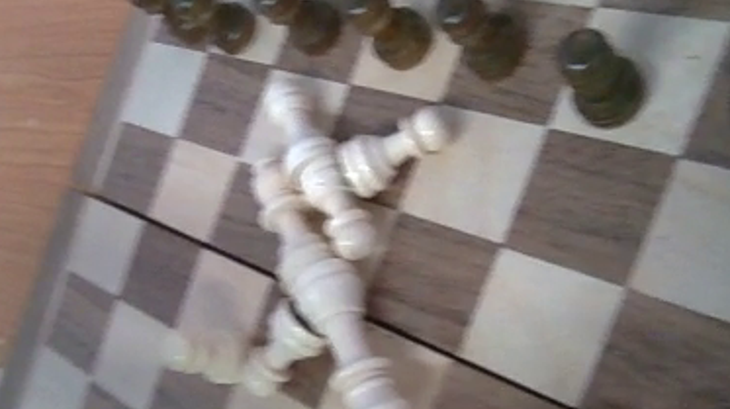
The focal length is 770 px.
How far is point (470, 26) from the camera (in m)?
0.171
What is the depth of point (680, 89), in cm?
16.4
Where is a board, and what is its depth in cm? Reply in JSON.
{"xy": [658, 276], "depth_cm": 16.0}
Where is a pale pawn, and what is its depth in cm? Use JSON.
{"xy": [370, 161], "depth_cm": 19.2}
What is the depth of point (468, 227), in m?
0.188
